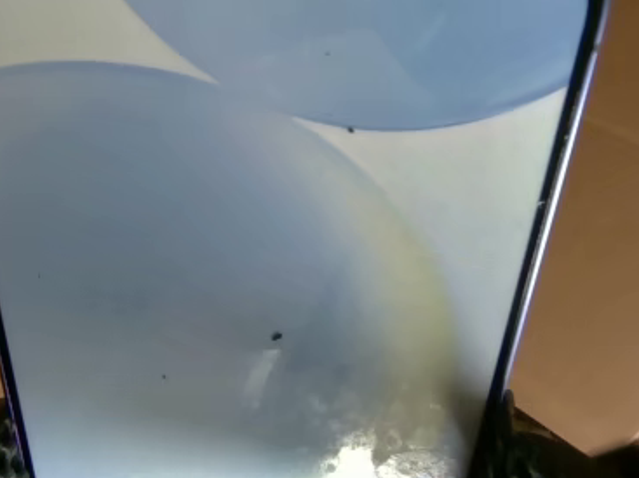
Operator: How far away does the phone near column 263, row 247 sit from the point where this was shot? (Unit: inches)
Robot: About 2.9 in
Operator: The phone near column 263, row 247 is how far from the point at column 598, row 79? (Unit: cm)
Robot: About 84.7 cm
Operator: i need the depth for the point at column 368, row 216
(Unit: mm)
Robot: About 74 mm
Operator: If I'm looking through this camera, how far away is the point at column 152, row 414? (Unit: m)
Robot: About 0.084 m
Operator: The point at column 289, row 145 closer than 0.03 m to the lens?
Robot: Nope
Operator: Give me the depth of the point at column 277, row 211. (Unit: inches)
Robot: About 2.8 in
